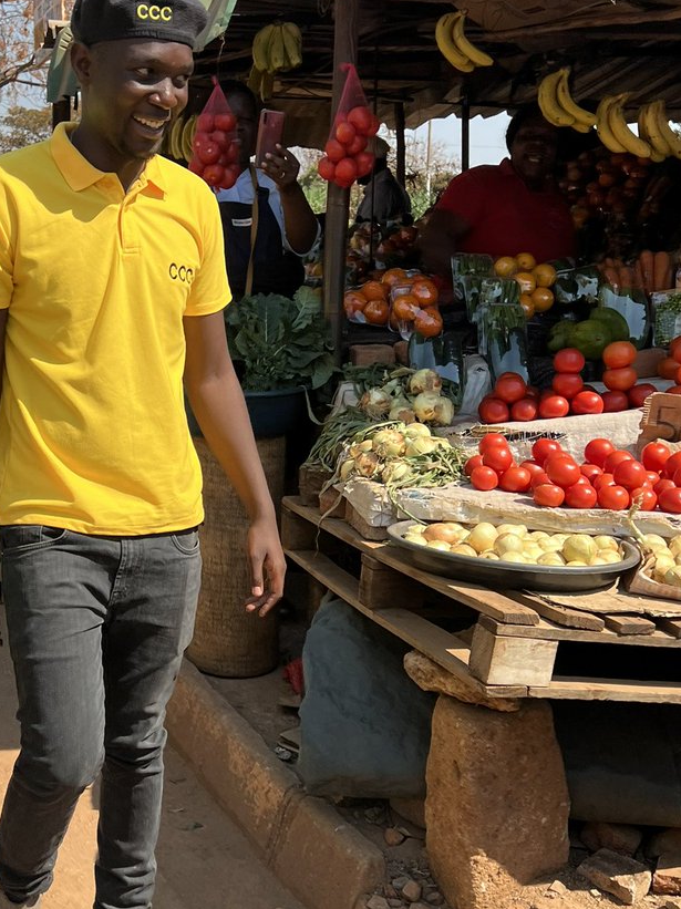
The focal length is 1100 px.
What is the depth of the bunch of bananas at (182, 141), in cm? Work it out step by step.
Opposite edges: (184, 116), (175, 161)
Actual size ≈ 32.6 cm
Apparent size = √((184 - 175)² + (161 - 116)²) = 46 px
Distance from the camera = focal length × actual size / apparent size = 1100 × 32.6 / 46 = 779.6 cm
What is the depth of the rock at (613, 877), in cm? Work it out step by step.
Opposite edges: (583, 860), (648, 892)
Actual size ≈ 21.1 cm
Apparent size = √((648 - 583)² + (892 - 860)²) = 72 px
Distance from the camera = focal length × actual size / apparent size = 1100 × 21.1 / 72 = 322.4 cm
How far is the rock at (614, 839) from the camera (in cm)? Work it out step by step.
Opposite edges: (578, 836), (641, 842)
Actual size ≈ 19.4 cm
Apparent size = √((641 - 578)² + (842 - 836)²) = 63 px
Distance from the camera = focal length × actual size / apparent size = 1100 × 19.4 / 63 = 338.7 cm
